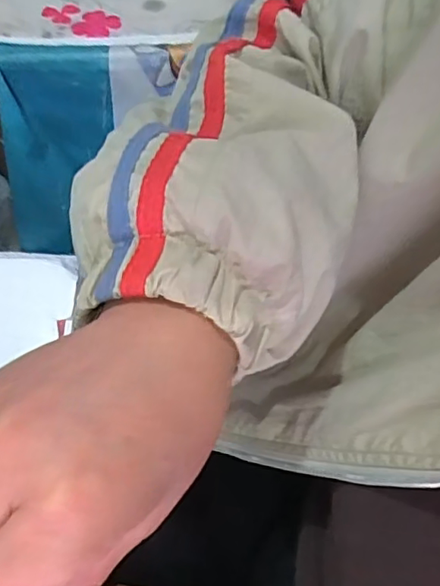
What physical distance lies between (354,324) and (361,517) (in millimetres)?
107

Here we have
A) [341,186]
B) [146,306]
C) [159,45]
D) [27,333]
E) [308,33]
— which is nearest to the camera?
[146,306]

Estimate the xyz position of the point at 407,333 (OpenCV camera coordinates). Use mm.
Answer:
(79, 20, 276)

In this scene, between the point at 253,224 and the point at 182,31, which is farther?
the point at 182,31

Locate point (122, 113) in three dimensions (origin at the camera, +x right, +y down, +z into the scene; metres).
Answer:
(-0.134, -0.230, 0.773)

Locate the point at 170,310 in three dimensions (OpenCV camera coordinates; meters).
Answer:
(-0.018, 0.007, 0.199)

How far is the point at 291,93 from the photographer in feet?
0.860

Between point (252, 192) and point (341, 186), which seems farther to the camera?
point (341, 186)

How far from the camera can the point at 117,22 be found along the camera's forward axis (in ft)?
2.523

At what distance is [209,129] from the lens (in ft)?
0.881

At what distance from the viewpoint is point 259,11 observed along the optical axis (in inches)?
12.07

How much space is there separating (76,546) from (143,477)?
2.6 centimetres

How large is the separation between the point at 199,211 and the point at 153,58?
1.979 ft

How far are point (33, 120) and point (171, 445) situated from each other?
72.7cm

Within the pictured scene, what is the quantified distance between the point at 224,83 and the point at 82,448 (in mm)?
185

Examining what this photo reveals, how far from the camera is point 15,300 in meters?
0.493

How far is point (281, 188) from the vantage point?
0.219m

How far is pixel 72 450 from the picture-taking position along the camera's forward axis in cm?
14.2

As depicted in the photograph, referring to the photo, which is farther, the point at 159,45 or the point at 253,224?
the point at 159,45

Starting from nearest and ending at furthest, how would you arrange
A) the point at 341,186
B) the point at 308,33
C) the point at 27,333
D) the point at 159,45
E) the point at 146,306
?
the point at 146,306 → the point at 341,186 → the point at 308,33 → the point at 27,333 → the point at 159,45

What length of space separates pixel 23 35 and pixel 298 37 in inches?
22.50

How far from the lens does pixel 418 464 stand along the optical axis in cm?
24.1

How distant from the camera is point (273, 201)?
0.702 feet
